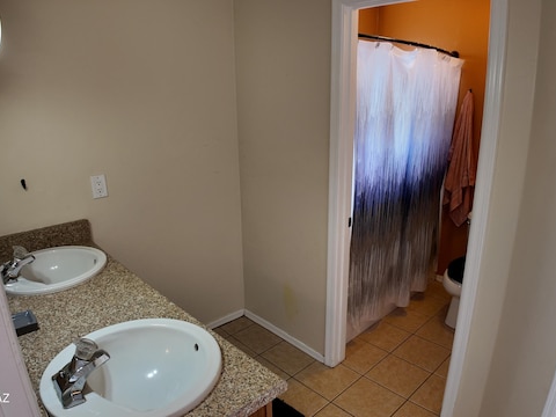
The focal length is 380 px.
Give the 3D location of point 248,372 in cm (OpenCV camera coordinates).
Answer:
(-8, 45, 105)

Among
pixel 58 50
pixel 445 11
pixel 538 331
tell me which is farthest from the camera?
pixel 445 11

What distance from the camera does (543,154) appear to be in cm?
121

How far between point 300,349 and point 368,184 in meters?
1.14

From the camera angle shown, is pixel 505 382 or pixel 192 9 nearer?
pixel 505 382

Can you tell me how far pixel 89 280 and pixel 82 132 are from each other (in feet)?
2.47

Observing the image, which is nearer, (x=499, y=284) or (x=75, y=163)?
(x=499, y=284)

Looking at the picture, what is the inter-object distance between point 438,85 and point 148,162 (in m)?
1.99

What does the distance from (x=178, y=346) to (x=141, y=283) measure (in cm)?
45

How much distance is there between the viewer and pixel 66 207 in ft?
6.36

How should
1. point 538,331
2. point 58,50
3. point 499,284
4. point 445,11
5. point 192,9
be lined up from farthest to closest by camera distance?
1. point 445,11
2. point 192,9
3. point 58,50
4. point 499,284
5. point 538,331

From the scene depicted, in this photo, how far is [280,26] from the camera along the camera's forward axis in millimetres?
2044

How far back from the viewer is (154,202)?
2.23m

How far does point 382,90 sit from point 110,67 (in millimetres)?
1476

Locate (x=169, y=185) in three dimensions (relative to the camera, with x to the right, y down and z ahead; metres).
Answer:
(-0.63, -0.13, 2.27)

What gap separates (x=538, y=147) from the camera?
4.10 ft

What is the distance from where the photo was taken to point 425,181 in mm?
2853

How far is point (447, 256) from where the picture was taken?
3.31 meters

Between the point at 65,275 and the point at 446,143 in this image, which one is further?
the point at 446,143

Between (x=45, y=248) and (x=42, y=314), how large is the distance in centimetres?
60

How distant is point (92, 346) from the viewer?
1.00m

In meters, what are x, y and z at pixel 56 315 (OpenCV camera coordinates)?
(-0.77, 0.37, 1.37)

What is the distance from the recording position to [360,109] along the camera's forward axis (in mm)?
2146
